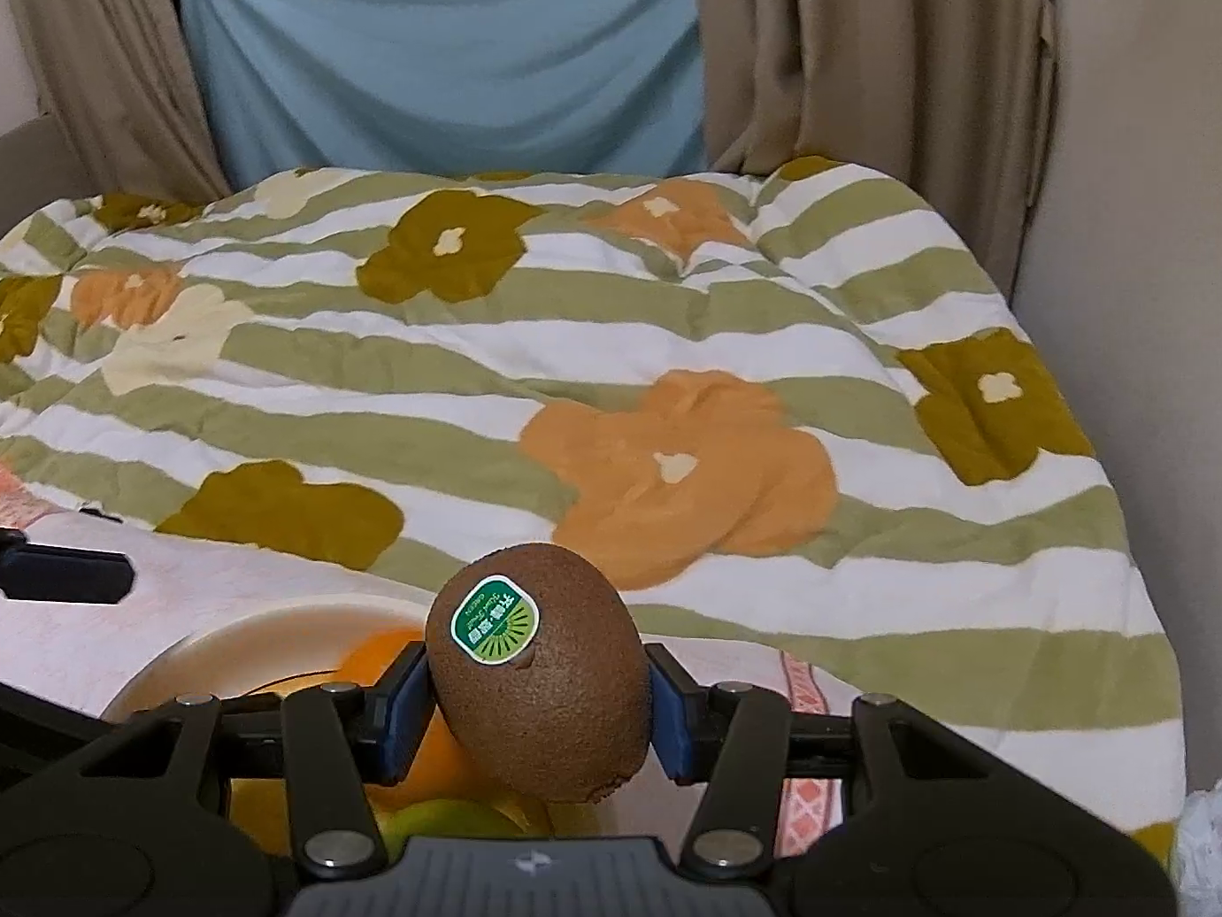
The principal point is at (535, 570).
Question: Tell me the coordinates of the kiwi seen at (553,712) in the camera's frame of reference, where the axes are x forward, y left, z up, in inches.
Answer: [4.6, -0.2, -1.5]

